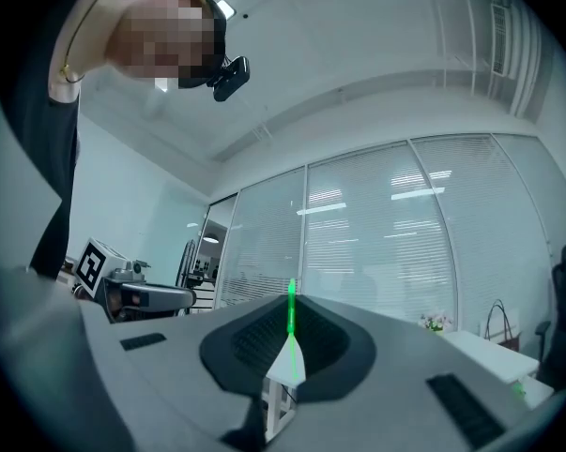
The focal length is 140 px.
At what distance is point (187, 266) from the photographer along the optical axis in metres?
1.245

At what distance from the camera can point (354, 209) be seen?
1.037 meters

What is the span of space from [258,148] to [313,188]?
1.549m

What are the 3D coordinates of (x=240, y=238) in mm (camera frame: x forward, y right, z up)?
(1560, -474, -141)

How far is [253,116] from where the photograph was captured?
6.365 ft

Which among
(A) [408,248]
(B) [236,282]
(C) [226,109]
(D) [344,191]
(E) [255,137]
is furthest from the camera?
(E) [255,137]

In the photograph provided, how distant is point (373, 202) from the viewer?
0.974 metres

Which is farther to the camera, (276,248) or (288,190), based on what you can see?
(288,190)

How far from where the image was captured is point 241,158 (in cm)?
248.1

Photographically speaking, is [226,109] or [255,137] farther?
[255,137]

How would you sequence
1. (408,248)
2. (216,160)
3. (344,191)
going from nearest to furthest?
(408,248) → (344,191) → (216,160)

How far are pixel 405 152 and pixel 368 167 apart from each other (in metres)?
0.400

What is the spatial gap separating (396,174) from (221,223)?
8.069 ft

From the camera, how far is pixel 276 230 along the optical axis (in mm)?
1346

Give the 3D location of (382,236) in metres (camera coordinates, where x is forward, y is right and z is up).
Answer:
(0.849, 0.683, -0.073)

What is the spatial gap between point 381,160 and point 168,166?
9.900 feet

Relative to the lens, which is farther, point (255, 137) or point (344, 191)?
point (255, 137)

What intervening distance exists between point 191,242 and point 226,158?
2197 millimetres

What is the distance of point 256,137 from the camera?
2.358 m

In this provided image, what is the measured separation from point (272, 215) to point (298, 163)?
26.93 inches

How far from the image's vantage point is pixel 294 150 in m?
1.716

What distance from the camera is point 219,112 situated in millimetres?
1887

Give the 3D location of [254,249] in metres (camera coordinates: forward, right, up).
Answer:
(1.388, -0.281, -0.237)
